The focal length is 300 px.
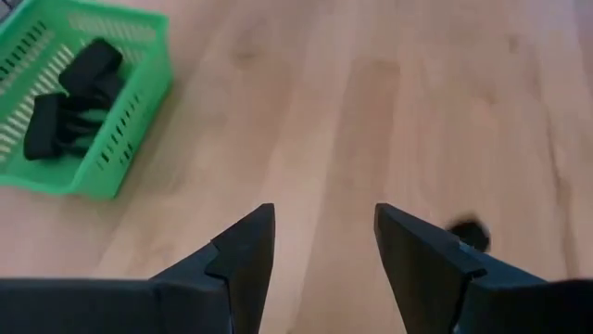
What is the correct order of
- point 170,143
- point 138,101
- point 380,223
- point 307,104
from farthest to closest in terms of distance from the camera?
point 307,104
point 170,143
point 138,101
point 380,223

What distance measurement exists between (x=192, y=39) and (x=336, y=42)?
143 mm

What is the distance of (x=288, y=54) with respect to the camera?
29.2 cm

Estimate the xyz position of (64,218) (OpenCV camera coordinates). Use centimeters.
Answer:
(-17.3, 3.6, 21.9)

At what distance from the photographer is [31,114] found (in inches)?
9.10

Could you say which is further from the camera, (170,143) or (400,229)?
(170,143)

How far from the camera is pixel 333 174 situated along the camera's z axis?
0.792 ft

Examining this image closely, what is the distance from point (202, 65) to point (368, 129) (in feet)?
0.543

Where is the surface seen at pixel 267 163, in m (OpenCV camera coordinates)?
(-0.026, -0.005, 0.243)

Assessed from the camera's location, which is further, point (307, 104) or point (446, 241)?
point (307, 104)

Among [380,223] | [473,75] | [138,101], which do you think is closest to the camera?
[380,223]

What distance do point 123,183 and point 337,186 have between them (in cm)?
16.7

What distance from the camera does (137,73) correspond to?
0.207m

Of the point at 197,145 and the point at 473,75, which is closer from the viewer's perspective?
the point at 197,145

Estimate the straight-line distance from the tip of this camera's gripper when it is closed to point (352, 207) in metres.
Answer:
0.126

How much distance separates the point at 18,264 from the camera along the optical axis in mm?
205

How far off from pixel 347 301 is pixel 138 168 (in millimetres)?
187

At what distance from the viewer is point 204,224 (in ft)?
0.725

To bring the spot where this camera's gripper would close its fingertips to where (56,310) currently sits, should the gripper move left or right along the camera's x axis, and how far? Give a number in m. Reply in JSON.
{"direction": "left", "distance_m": 0.039}

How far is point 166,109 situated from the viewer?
26.0cm

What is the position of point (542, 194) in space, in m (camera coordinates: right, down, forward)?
(0.198, 0.020, 0.241)

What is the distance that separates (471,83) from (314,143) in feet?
0.547

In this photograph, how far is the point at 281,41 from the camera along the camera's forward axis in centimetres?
29.8

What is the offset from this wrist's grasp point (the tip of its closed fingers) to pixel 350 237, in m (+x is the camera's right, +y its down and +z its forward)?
(0.028, 0.030, 0.112)

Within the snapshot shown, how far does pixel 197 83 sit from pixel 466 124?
0.804 feet

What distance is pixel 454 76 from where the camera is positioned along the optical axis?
28.8 centimetres

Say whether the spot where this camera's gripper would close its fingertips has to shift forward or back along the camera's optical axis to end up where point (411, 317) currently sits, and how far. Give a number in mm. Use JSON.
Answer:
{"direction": "back", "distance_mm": 29}
